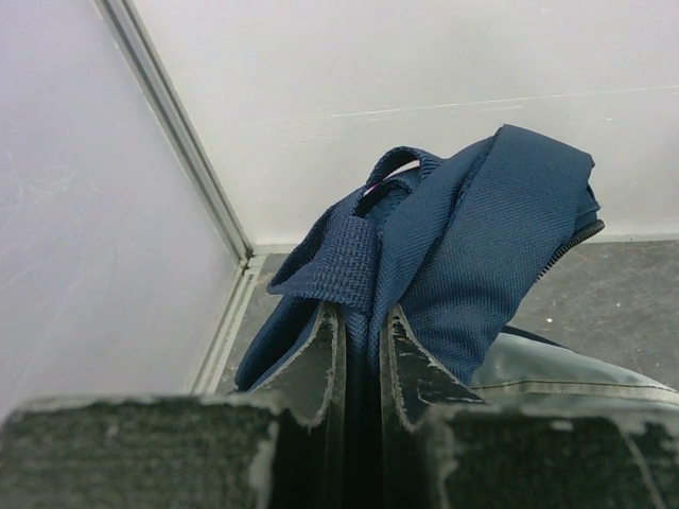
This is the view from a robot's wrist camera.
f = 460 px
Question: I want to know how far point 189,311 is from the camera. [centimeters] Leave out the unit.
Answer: 74

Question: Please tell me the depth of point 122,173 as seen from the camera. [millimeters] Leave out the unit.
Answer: 612

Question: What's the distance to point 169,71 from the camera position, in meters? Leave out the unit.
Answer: 0.66

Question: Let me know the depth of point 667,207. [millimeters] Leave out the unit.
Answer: 653

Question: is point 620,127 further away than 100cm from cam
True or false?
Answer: false

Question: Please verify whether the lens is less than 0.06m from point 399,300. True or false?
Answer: false

